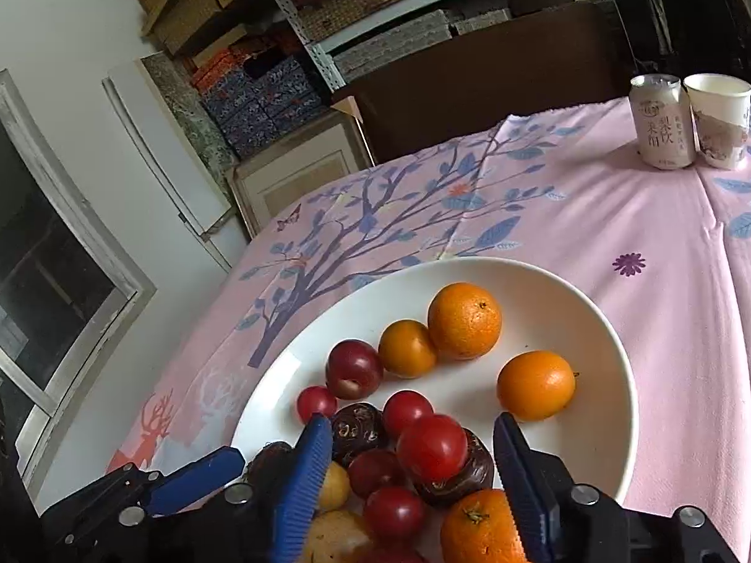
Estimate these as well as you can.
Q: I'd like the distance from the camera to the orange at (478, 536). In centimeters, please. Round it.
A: 13
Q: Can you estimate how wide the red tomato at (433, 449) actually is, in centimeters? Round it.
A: 3
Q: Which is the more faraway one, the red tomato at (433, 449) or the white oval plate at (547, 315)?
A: white oval plate
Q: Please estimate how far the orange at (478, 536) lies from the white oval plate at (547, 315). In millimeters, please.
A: 137
